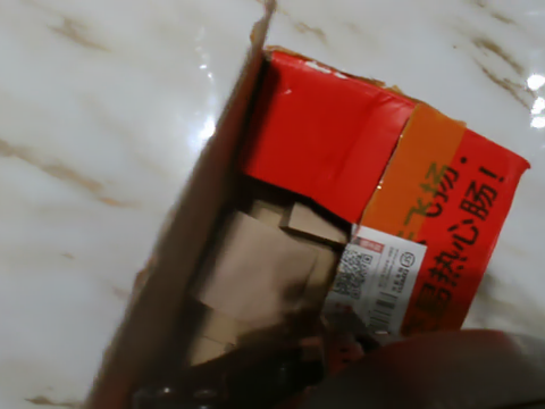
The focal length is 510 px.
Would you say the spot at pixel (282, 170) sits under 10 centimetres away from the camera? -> Nope
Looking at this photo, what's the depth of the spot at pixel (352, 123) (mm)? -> 232 millimetres
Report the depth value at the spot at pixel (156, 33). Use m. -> 0.361 metres
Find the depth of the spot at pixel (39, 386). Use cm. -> 35.4 centimetres
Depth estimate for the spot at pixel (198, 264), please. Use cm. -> 29.6 centimetres
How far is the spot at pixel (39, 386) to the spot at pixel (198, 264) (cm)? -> 16.2 centimetres
